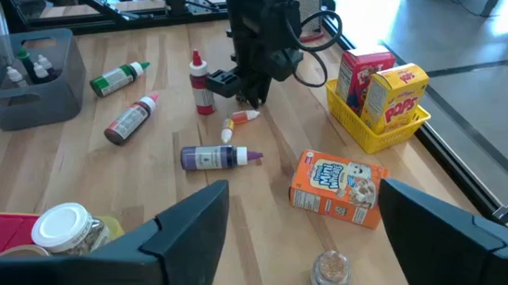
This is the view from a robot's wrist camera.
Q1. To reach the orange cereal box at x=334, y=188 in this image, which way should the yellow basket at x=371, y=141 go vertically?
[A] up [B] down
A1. [B] down

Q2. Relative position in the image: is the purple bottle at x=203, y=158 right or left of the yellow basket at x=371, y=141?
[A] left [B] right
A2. [A] left

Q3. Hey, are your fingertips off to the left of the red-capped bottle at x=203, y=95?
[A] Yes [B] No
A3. [B] No

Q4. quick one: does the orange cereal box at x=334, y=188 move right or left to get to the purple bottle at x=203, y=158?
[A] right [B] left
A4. [B] left

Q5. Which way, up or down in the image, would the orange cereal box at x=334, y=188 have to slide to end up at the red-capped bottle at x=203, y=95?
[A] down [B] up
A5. [B] up

